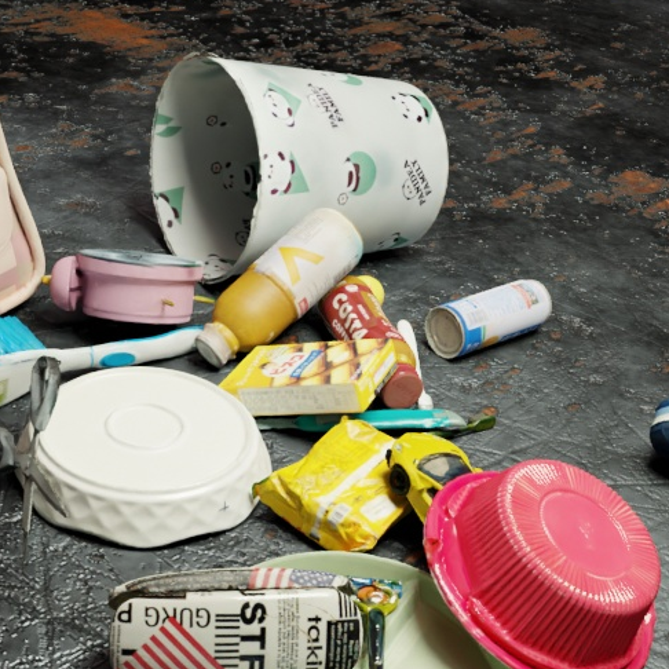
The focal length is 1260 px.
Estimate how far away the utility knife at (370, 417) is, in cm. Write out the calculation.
Edges: (258, 421), (464, 419)
True size parallel to the image plane ≈ 18.1 cm
Size in pixels = √((464 - 258)² + (421 - 419)²) = 206 px
Distance from the camera = focal length × true size / size in pixels = 1260 × 18.1 / 206 = 110.7 cm
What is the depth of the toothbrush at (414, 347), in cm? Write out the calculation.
Edges: (404, 318), (425, 410)
True size parallel to the image plane ≈ 9.0 cm
Size in pixels = √((425 - 404)² + (410 - 318)²) = 94 px
Distance from the camera = focal length × true size / size in pixels = 1260 × 9.0 / 94 = 120.6 cm
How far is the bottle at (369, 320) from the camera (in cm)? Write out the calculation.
Edges: (342, 279), (408, 408)
True size parallel to the image plane ≈ 13.7 cm
Size in pixels = √((408 - 342)² + (408 - 279)²) = 145 px
Distance from the camera = focal length × true size / size in pixels = 1260 × 13.7 / 145 = 119.0 cm
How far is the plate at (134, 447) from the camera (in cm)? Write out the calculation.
Edges: (32, 456), (270, 458)
True size parallel to the image plane ≈ 19.2 cm
Size in pixels = √((270 - 32)² + (458 - 456)²) = 238 px
Distance from the camera = focal length × true size / size in pixels = 1260 × 19.2 / 238 = 101.6 cm
